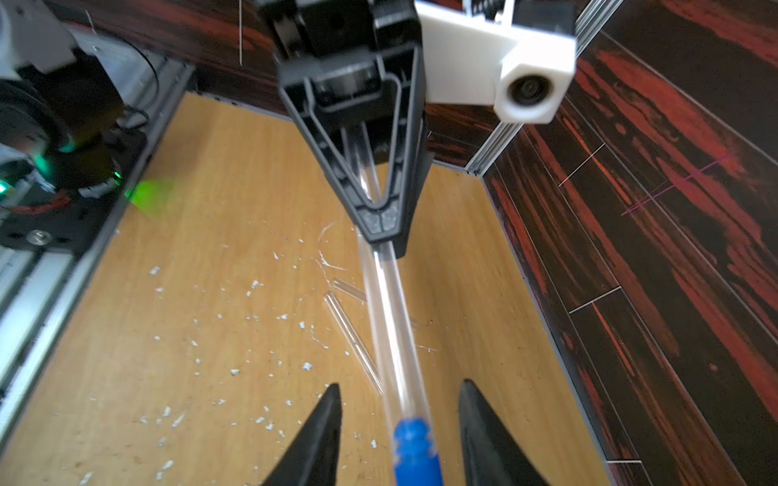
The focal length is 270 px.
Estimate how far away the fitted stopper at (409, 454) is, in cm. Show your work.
Real size ≈ 1.3 cm
Edge pixels: (395, 457), (435, 450)
Apparent size = √((435 − 395)² + (457 − 450)²) = 41 px
Depth = focal length × real size ÷ apparent size = 270 × 1.3 ÷ 41 = 8.6 cm
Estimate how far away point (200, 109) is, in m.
0.51
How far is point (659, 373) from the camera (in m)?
0.41
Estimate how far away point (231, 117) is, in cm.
52.9
